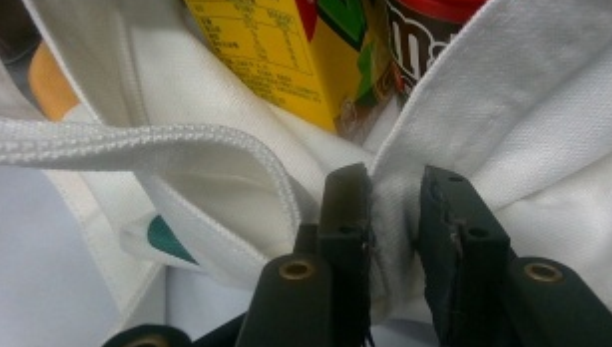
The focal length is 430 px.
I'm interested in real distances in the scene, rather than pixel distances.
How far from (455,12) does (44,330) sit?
0.154m

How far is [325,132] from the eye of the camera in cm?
13.8

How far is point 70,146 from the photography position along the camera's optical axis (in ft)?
0.216

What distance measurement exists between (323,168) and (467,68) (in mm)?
46

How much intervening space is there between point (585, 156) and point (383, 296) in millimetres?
55

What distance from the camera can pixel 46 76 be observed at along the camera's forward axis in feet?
0.582

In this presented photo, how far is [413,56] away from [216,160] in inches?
2.37

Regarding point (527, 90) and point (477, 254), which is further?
point (527, 90)

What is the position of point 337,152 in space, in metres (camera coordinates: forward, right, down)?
(0.127, 0.010, -0.006)

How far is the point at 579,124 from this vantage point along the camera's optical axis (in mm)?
89

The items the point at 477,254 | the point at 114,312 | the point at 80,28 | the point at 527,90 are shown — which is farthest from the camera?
the point at 114,312

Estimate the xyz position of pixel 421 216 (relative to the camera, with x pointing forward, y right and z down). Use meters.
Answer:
(0.091, 0.025, 0.009)

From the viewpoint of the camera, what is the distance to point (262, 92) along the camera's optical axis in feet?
0.468

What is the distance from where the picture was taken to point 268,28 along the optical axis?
0.398 ft

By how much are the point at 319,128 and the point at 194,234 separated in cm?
6.1

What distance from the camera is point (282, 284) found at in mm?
65

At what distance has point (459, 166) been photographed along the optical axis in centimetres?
9.1

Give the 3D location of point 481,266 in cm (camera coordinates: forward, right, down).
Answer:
(6.8, 2.9, 1.5)

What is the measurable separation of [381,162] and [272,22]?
5.4 centimetres

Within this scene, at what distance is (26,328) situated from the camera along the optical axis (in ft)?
0.490

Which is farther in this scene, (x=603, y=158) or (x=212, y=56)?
(x=212, y=56)

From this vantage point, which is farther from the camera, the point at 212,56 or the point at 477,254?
the point at 212,56

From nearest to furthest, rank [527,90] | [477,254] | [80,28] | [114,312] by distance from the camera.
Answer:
1. [477,254]
2. [527,90]
3. [80,28]
4. [114,312]
